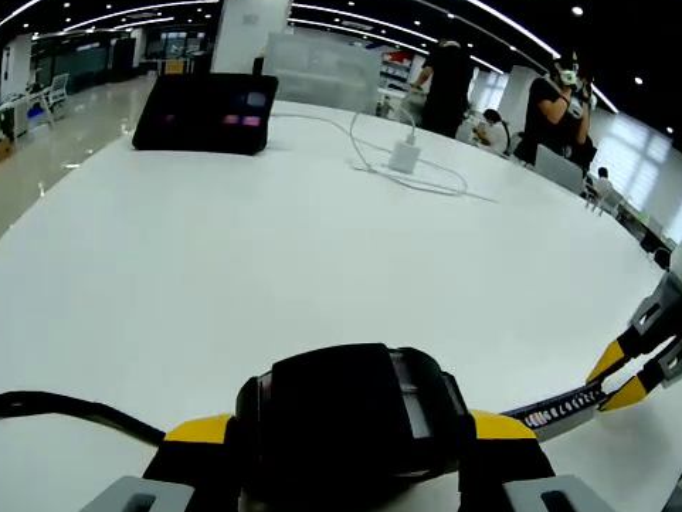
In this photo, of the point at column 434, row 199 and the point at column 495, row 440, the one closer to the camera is the point at column 495, row 440.
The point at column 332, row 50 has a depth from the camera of 97.0 cm.
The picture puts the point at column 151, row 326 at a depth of 16.7 cm.
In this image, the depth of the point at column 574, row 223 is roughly 68.8 cm.
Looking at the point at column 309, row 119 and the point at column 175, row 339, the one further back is the point at column 309, row 119.
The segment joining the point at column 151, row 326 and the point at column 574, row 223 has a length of 97.7 cm.
